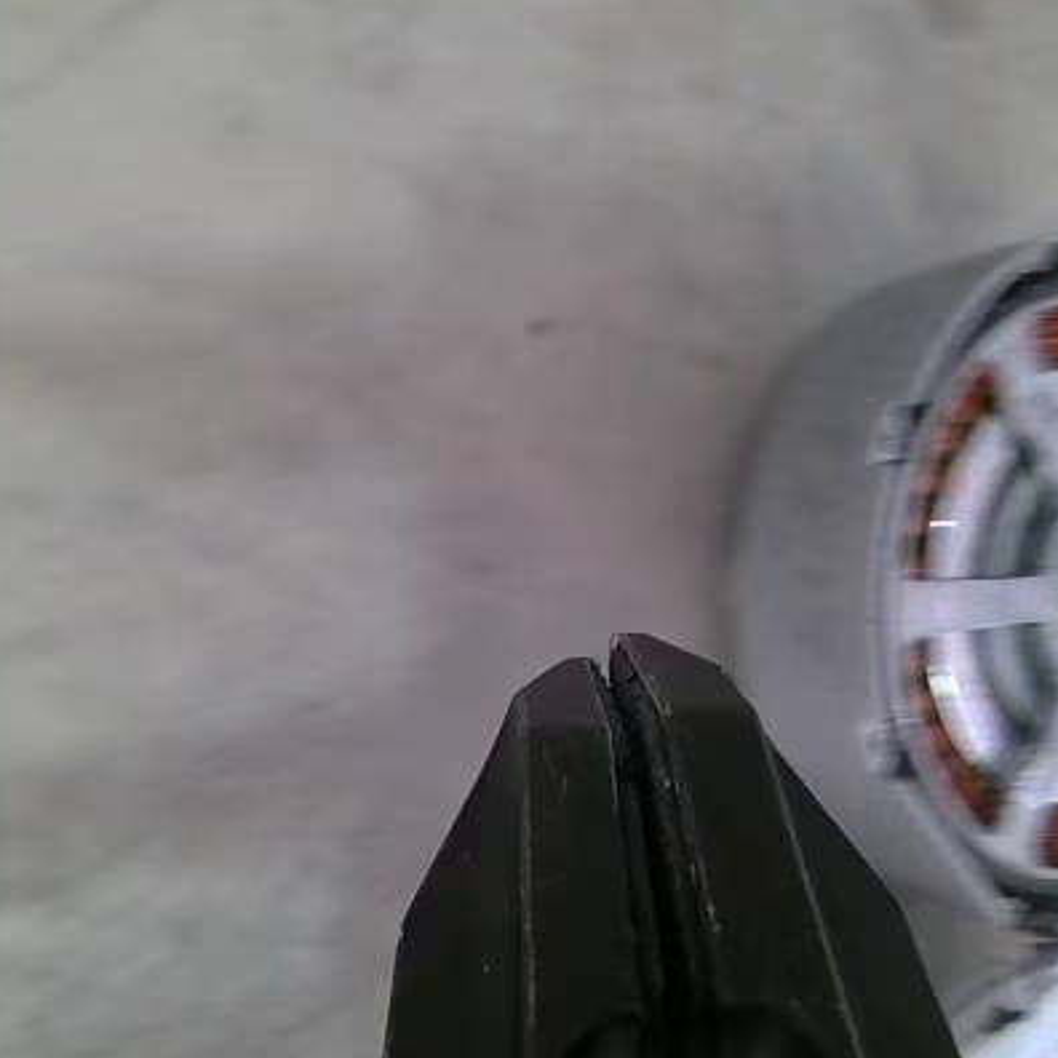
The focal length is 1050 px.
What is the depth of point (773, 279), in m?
0.149
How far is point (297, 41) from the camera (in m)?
0.113
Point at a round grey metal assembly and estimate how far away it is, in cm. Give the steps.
Location: (1013, 583)
Edge pixels: (1012, 249), (1012, 915)
Span in pixels = 915 - 249 = 666 px
Real span: about 8.6 cm
Depth = focal length * real span / span in pixels = 1050 * 8.6 / 666 = 13.6 cm
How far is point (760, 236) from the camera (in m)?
0.147
